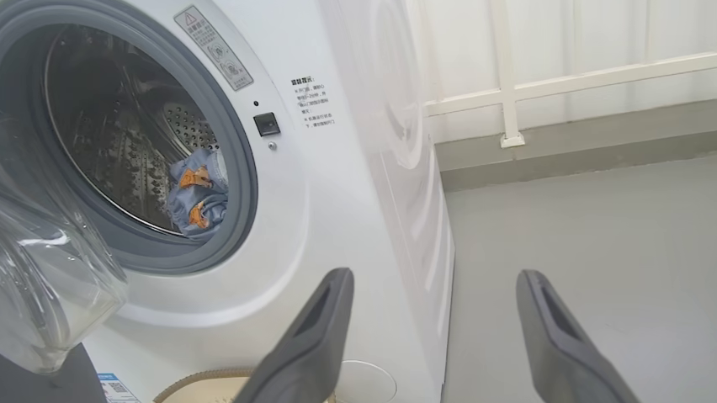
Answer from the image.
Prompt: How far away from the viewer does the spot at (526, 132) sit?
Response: Somewhere near 54.0 inches.

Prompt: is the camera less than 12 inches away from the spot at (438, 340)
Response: no

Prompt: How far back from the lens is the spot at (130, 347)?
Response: Approximately 26.0 inches.

